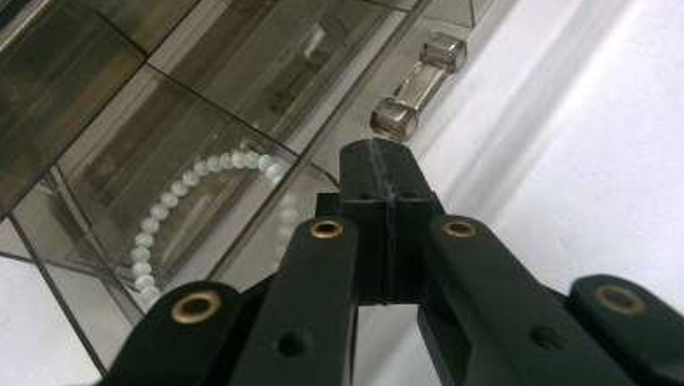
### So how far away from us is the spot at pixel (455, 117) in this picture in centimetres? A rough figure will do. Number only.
15

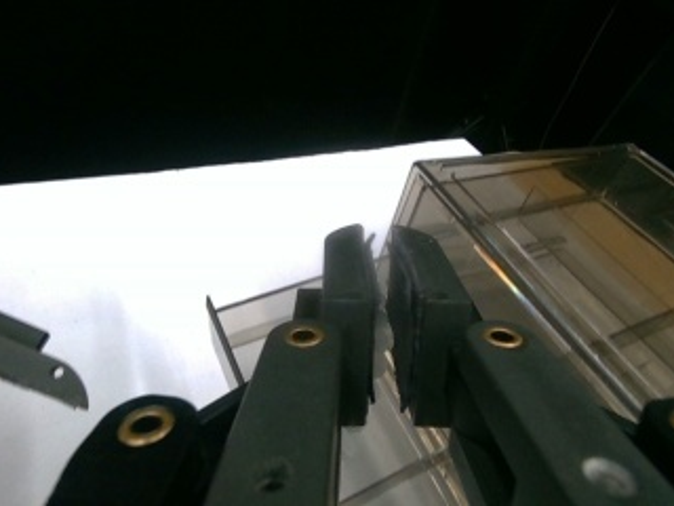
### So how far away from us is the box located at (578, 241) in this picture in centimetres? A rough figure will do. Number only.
24

